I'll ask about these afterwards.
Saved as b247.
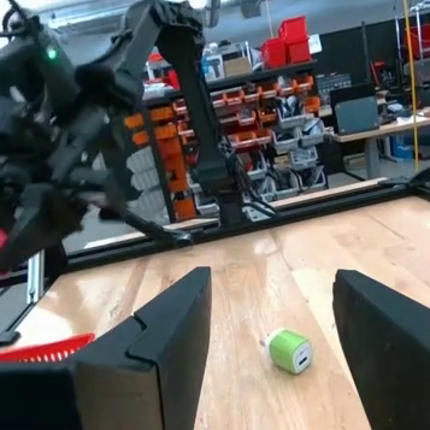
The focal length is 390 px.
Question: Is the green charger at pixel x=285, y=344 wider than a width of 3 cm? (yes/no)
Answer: Yes.

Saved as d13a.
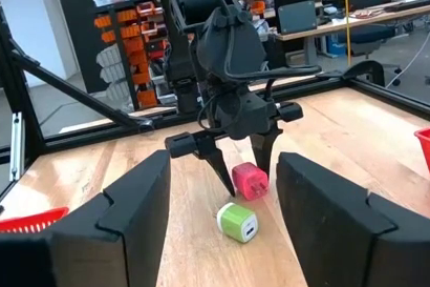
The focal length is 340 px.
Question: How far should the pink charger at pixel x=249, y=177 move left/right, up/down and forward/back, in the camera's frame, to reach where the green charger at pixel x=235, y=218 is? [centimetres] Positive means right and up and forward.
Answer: (-2.4, -3.1, -5.6)

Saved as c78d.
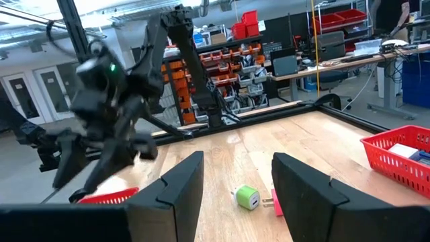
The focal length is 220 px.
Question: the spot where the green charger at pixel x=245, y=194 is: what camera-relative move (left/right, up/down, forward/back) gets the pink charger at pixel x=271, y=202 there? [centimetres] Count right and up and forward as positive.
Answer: (-4.3, 1.4, -0.3)

